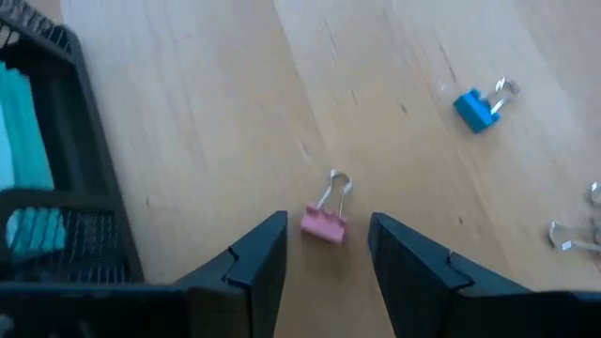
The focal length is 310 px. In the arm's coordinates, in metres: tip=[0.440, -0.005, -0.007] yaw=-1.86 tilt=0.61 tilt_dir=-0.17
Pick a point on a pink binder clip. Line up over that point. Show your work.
Pink binder clip: pixel (324, 223)
Spot straight below the gripper: (331, 225)
Offset right in the image ≈ -0.002 m
Offset up in the image ≈ 0.000 m
Image right, in the arm's axes = (cos(yaw), sin(yaw)) = (cos(-1.86), sin(-1.86)) = (-0.285, -0.958)
Image up, in the arm's axes = (-sin(yaw), cos(yaw)) = (0.958, -0.285)
Move = offset right · image right + offset up · image up = -0.002 · (-0.285, -0.958) + 0.000 · (0.958, -0.285) = (0.001, 0.002) m
Target = tip + move = (0.440, -0.005) + (0.001, 0.002) = (0.441, -0.003) m
Length of the move = √(0.001² + 0.002²) = 0.002 m
Lined up before moving (within 0.02 m)? 0.002 < 0.02, so yes
